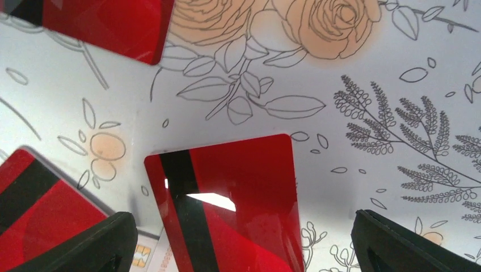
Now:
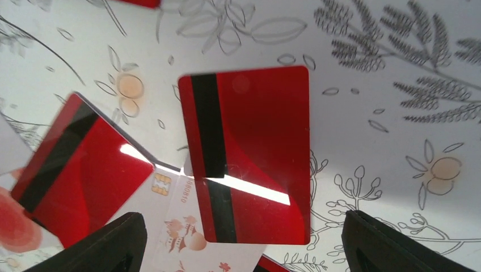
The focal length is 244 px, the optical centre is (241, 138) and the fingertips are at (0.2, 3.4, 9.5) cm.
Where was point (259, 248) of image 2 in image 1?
out of view
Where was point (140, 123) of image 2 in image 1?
[117, 188]
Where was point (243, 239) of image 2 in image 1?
out of view
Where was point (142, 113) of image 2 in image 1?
[120, 177]
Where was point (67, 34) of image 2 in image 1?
[20, 77]
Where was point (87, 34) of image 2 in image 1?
[51, 81]
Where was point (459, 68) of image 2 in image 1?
[454, 158]
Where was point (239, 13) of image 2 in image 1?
[254, 84]
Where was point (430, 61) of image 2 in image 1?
[432, 150]
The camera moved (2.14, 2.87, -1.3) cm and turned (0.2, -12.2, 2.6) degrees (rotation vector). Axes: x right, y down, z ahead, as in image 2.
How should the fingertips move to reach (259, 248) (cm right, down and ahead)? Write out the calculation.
In image 1: out of view, so can't triangulate
Depth ≈ 12.8 cm
Right of the camera = (x − centre x) × depth ÷ focal length = (259 − 241) × 12.8 ÷ 244 = 0.9 cm
Down from the camera = (y − centre y) × depth ÷ focal length = (248 − 138) × 12.8 ÷ 244 = 5.8 cm
Offset = (right, down, depth) − fingertips = (0.9, 5.8, 12.8) − (0.2, 3.4, 9.5) = (0.7, 2.4, 3.3) cm
Between the fingers? no
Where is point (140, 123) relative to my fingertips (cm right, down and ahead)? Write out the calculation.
In image 1: (117, 188)
Lens distortion: small
Corrected for the turn = (117, 188) rotated by (-0.2, 12.2, -2.6) degrees = (179, 189)
Parallax in y = 189 − 123 = 66 px
Pixels from centre = 189 − 138 = 51 px
Depth = (focal length × move down − pixels from centre × move ahead) ÷ parallax = (244 × 2.87 − 51 × (-1.3)) ÷ 66 = (700.28 − (-66.3)) ÷ 66 = 766.58 ÷ 66 = 11.6 cm
Right of the camera = (x − centre x) × depth ÷ focal length = (140 − 241) × 11.6 ÷ 244 = -4.8 cm
Down from the camera = (y − centre y) × depth ÷ focal length = (123 − 138) × 11.6 ÷ 244 = -0.7 cm
Offset = (right, down, depth) − fingertips = (-4.8, -0.7, 11.6) − (0.2, 3.4, 9.5) = (-5.0, -4.1, 2.1) cm
Between the fingers? no
